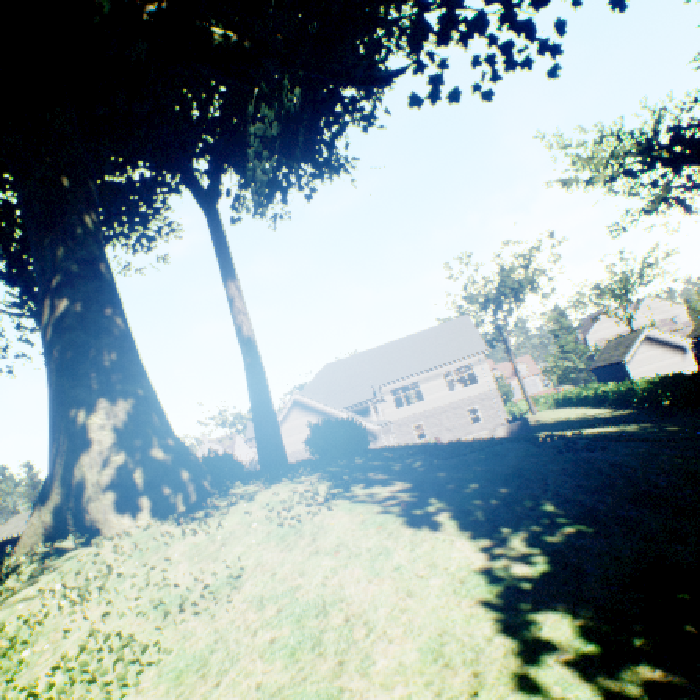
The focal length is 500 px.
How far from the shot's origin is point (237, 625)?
5529 millimetres

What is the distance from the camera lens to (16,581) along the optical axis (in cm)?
833

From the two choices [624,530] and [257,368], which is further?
[257,368]

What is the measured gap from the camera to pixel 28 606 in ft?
23.8

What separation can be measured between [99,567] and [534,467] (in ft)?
24.4

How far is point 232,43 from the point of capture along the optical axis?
1110cm

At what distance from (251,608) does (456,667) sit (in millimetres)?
2533

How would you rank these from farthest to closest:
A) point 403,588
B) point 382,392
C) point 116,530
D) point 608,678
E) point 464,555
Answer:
point 382,392
point 116,530
point 464,555
point 403,588
point 608,678

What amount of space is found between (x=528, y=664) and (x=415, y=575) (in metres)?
1.92

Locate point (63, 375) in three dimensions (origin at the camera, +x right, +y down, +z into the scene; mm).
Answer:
(-6070, 538, 9944)

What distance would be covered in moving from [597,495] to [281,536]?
471cm

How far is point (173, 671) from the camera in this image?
499 centimetres

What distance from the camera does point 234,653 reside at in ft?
16.7

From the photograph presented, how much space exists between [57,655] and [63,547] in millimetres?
3751

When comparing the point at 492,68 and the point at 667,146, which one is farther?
the point at 667,146

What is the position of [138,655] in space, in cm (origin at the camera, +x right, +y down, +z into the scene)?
(-242, 348, 534)

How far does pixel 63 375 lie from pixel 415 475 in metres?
7.50

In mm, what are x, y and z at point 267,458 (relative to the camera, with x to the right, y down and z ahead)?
(-2524, 3229, 14564)

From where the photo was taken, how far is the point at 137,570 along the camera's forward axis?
7.38 metres

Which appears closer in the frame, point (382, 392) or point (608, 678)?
point (608, 678)

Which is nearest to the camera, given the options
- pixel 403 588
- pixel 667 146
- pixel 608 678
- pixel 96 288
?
pixel 608 678

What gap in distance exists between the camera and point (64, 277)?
10307 mm

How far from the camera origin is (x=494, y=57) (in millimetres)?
12714
